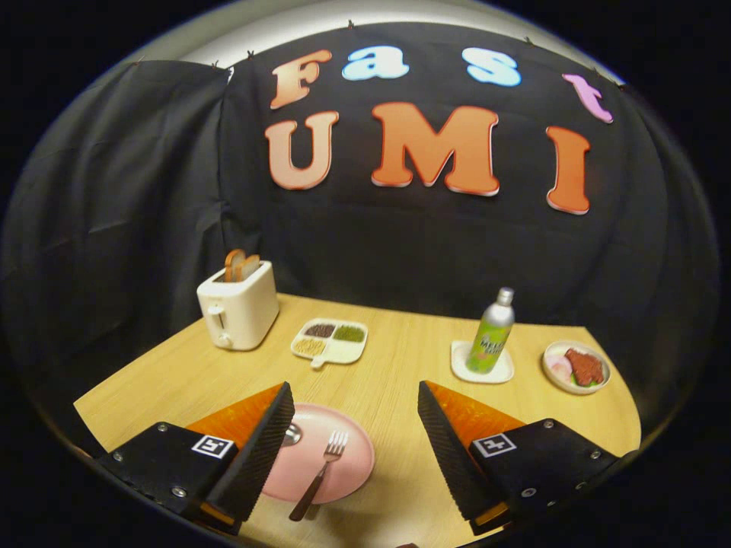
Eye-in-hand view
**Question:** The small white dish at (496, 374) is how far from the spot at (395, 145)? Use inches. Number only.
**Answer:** 27.7

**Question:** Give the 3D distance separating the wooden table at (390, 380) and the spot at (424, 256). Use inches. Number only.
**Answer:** 17.0

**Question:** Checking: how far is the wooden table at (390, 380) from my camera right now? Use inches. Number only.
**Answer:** 16.6

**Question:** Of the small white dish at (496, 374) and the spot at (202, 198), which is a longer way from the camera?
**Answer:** spot at (202, 198)

